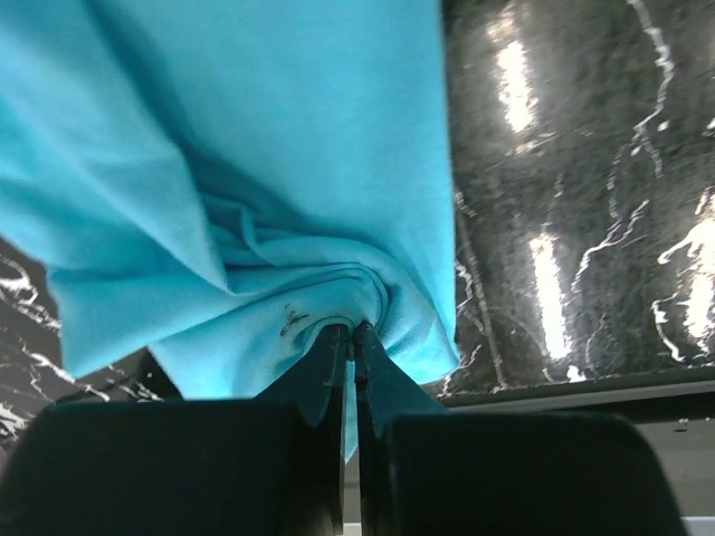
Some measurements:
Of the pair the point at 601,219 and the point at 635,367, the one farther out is the point at 635,367.
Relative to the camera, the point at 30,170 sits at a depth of 0.147 metres.
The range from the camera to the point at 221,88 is 0.122 metres.
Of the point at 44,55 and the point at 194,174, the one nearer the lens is the point at 44,55.
